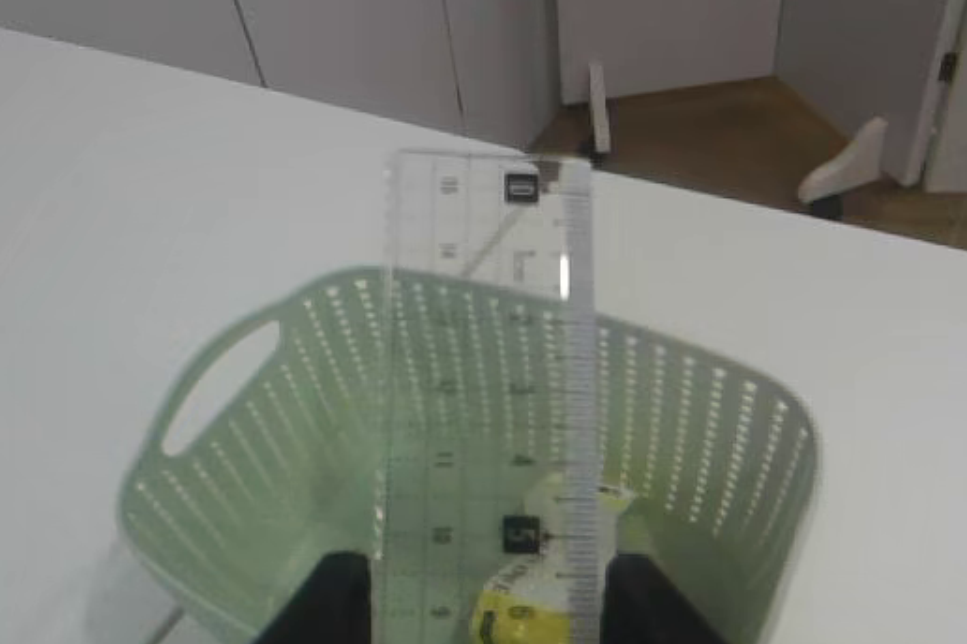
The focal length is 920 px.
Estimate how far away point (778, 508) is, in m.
0.32
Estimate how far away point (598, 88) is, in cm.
177.2
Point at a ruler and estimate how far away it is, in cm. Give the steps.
Location: (491, 330)
Endpoints: (377, 503), (595, 514)
Size in the image = √((595 - 377)² + (514 - 503)²) = 218 px
Real size ≈ 3.0 cm
Distance from the camera = focal length × real size / size in the image = 920 × 3.0 / 218 = 12.7 cm
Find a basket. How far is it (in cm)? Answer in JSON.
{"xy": [233, 517], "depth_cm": 36.5}
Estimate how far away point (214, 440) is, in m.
0.35
